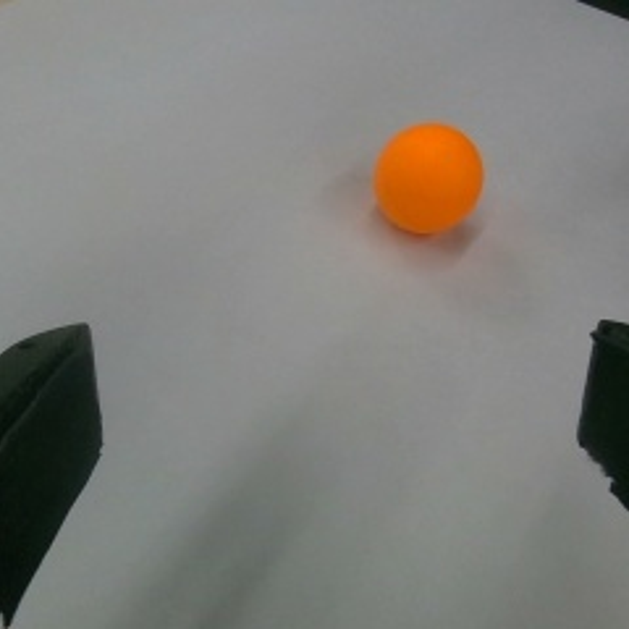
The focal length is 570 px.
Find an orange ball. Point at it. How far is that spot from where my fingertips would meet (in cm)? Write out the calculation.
Where the fingertips would meet: pixel (335, 347), depth ≈ 11.2 cm
Orange ball: pixel (428, 163), depth ≈ 19.6 cm
Ahead = object depth - fingertip depth = 19.6 - 11.2 = 8.4 cm
Right of the fingertips ≈ 4.0 cm
Down from the fingertips ≈ -5.8 cm
Distance = √(ahead² + right² + down²) = √(8.4² + 4.0² + (-5.8)²) = 11.0 cm
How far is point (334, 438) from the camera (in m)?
0.166
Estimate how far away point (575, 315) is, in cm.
20.5
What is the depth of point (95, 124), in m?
0.247
